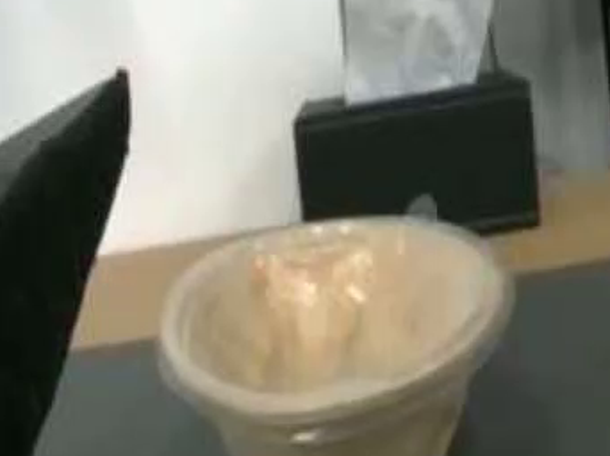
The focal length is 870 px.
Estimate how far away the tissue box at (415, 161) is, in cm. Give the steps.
Real size: about 19.6 cm
Opposite edges: (300, 174), (534, 148)
Size in pixels = sqrt((534 - 300)^2 + (174 - 148)^2) = 235 px
Depth = focal length * real size / size in pixels = 870 * 19.6 / 235 = 72.6 cm
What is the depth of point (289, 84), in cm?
88.7
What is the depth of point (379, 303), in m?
0.455
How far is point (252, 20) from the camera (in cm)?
88.2
